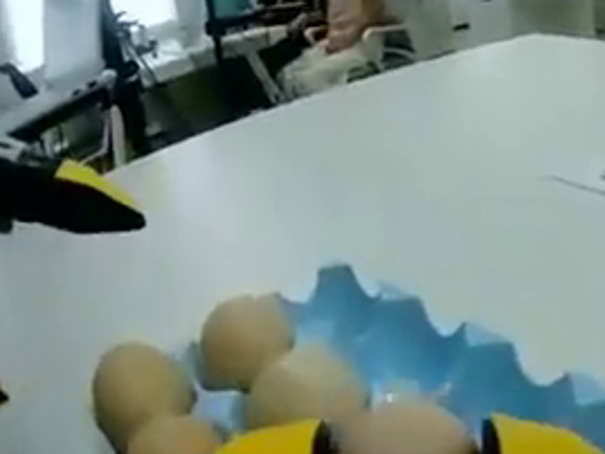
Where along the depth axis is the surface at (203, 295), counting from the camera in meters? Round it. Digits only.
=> 0.30
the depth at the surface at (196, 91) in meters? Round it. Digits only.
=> 2.15
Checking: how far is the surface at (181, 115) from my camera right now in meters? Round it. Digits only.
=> 2.20
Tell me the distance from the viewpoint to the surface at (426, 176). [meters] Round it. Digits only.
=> 0.38
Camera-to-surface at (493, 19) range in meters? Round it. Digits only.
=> 2.68
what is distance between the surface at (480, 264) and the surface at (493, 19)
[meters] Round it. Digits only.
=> 3.01
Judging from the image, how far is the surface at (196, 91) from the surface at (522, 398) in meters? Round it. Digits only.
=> 2.20
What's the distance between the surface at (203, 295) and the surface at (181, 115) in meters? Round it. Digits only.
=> 2.06
